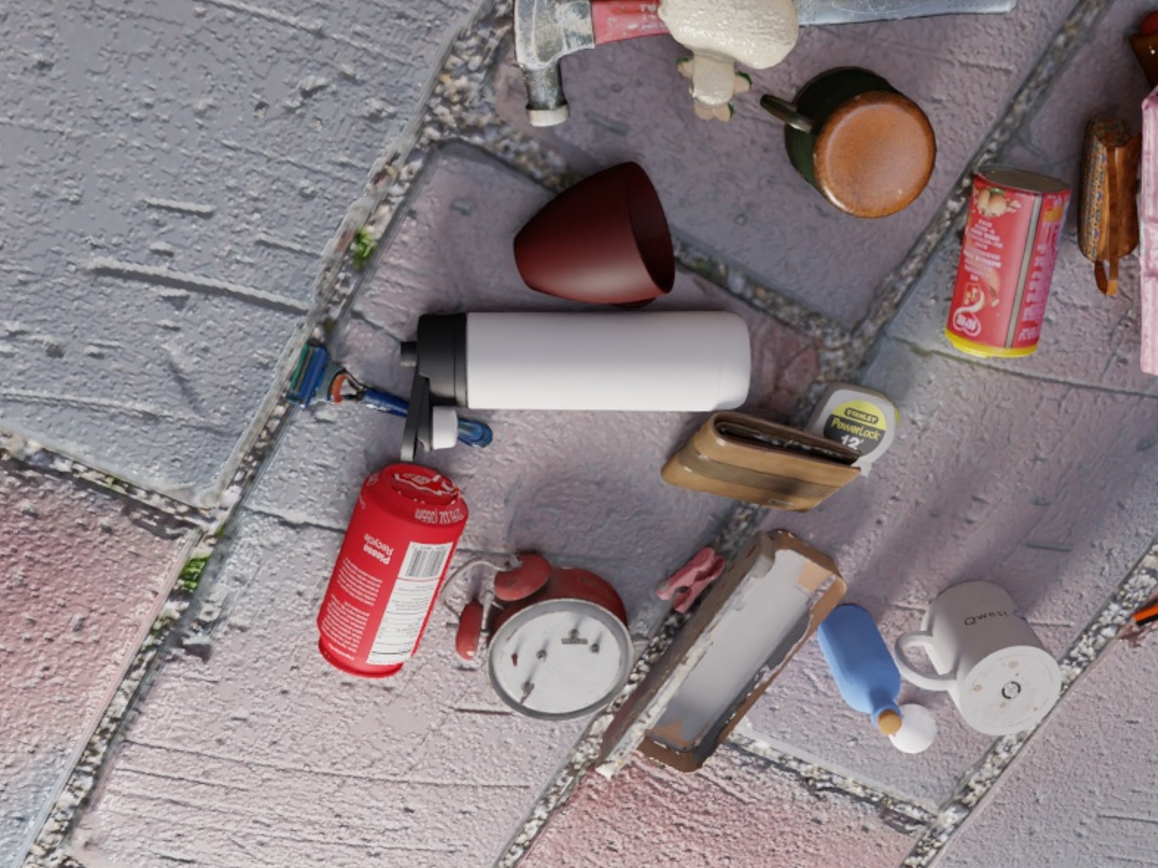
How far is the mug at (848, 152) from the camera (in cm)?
87.5
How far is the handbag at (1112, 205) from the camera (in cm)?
88.1
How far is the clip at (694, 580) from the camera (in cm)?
103.8
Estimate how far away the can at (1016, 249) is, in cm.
94.7
